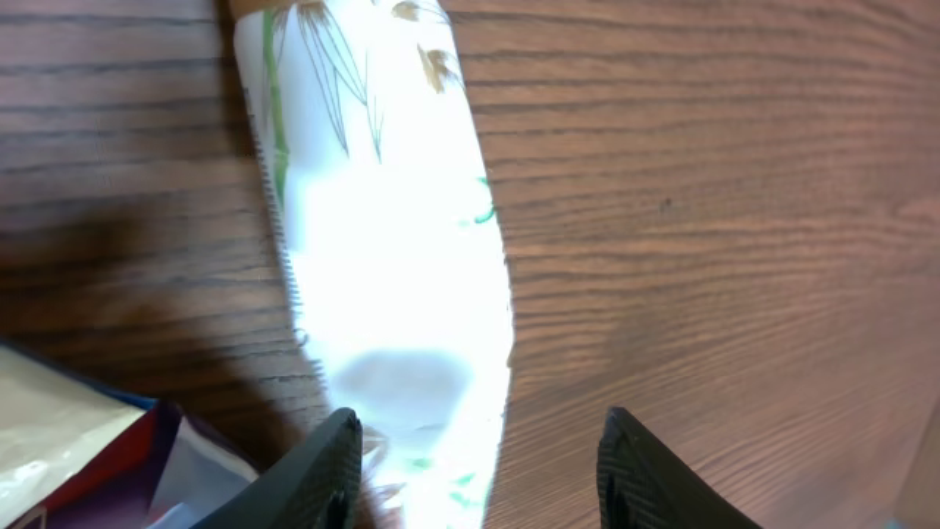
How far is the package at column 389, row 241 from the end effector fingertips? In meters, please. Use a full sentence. The gap between the jaw tips and the package at column 389, row 241 is about 0.049m.
